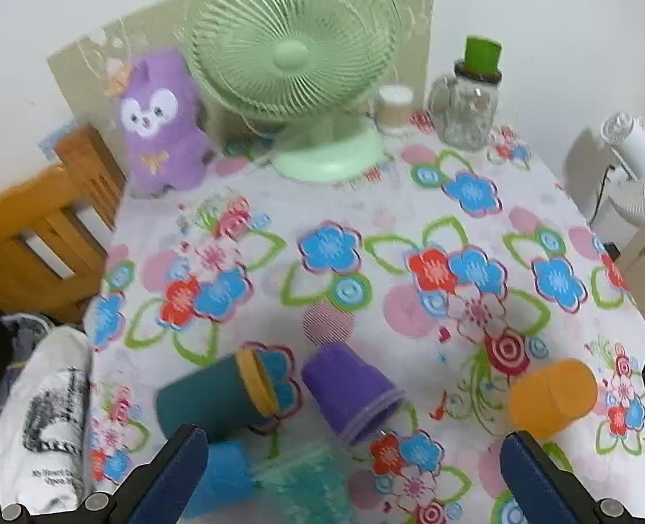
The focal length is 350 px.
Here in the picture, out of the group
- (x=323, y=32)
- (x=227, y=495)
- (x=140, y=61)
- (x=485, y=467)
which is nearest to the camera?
(x=227, y=495)

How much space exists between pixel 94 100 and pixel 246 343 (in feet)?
1.594

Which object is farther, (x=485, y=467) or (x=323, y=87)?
(x=323, y=87)

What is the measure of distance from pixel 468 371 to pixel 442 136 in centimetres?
39.8

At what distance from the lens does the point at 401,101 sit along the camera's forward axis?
1.701 feet

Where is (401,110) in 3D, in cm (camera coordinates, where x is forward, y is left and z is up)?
(53.4, -12.3, 25.3)

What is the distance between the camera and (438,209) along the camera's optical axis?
17.99 inches

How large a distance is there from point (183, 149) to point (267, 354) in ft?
1.097

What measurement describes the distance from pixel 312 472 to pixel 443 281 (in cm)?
25.7

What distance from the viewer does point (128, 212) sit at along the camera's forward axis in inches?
20.71

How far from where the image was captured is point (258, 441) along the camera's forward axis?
30.3 centimetres

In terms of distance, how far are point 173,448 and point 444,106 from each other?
57.8 centimetres

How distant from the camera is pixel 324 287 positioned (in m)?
0.399

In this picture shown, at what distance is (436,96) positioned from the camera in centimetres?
53.3

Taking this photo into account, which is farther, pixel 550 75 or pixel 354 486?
pixel 550 75

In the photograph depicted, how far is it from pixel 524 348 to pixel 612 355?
0.432ft

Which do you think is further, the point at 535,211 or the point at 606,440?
the point at 535,211

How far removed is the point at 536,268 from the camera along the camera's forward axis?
0.390 metres

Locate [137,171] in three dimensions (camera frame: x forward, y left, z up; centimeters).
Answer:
(49.3, 29.2, 15.5)

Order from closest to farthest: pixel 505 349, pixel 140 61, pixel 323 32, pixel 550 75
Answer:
1. pixel 323 32
2. pixel 505 349
3. pixel 140 61
4. pixel 550 75

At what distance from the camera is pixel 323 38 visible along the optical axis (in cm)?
29.3

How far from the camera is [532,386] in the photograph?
0.256 meters

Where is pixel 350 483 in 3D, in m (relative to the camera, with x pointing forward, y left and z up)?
(0.272, -0.023, -0.198)
